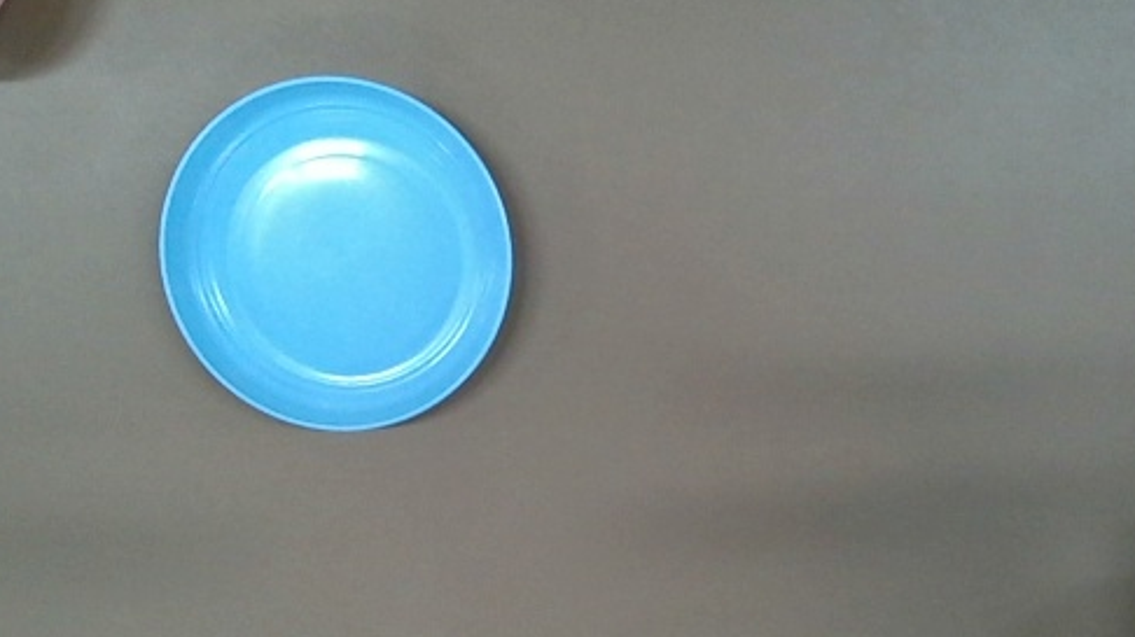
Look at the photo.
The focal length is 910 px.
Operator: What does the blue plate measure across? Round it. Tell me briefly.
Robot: Best guess: 0.20 m.
